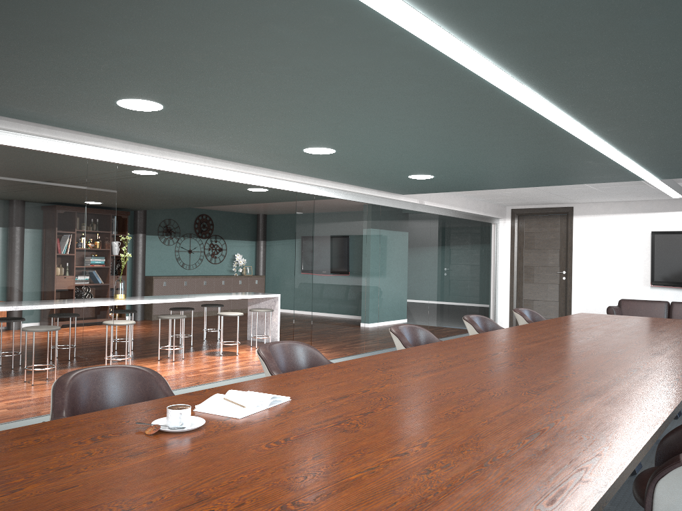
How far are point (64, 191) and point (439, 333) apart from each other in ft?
19.0

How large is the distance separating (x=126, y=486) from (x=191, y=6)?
154cm

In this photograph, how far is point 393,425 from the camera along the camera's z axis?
5.62ft

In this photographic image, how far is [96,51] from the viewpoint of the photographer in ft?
8.07

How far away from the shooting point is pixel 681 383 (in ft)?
7.96

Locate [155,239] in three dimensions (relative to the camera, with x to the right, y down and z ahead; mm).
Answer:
(-3620, -318, 11527)

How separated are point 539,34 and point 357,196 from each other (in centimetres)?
469

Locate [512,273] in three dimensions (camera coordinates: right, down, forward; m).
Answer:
(2.95, 0.31, 10.15)

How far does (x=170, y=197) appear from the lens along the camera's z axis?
8333 millimetres

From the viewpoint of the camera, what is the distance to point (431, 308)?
27.4ft

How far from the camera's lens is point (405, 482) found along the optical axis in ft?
4.18

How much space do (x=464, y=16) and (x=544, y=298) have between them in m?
8.52

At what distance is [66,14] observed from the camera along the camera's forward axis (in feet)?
6.86

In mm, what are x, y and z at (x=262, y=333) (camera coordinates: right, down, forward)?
(-1131, 1121, 8461)

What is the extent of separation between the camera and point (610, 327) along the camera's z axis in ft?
15.2

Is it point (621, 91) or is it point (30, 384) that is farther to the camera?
point (30, 384)

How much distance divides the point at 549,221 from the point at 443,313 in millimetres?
2725

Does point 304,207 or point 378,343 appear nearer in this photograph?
point 304,207

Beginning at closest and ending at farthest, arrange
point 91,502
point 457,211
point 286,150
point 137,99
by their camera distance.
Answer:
point 91,502
point 137,99
point 286,150
point 457,211

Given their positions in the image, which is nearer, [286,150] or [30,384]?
[30,384]

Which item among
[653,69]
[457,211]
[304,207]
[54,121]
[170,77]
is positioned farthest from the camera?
[457,211]

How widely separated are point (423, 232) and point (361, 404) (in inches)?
249

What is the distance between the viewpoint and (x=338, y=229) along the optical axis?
659cm
